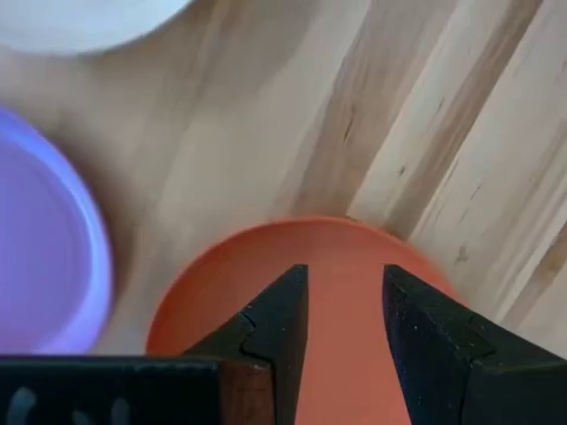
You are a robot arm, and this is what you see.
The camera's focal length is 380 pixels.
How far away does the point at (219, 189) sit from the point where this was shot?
9.4 in.
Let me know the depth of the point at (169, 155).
9.3 in.
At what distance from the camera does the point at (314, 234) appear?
9.0 in.
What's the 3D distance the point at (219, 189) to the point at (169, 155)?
1.4 in.
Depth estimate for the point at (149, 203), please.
9.5 in.
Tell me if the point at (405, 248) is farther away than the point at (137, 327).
No.
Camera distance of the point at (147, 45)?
8.8 in.
